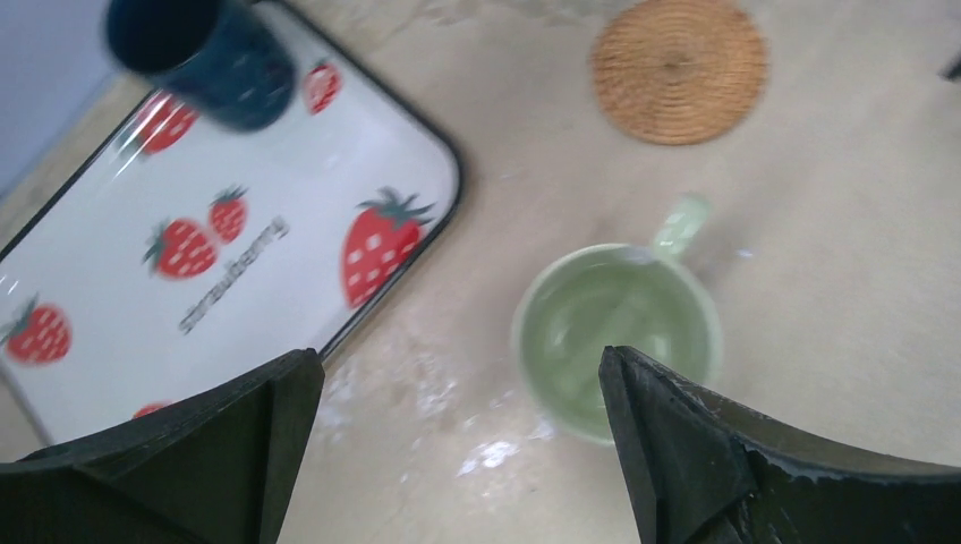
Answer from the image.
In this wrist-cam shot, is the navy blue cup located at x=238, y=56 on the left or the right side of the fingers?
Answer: left
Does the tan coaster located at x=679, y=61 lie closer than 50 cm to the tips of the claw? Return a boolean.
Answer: true
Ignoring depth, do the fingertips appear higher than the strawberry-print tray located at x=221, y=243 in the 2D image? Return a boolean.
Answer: false
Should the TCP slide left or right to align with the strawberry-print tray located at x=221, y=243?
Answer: left
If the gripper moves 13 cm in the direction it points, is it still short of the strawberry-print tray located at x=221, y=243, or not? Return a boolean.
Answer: true
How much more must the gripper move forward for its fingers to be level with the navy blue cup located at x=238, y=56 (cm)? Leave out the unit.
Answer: 23.4
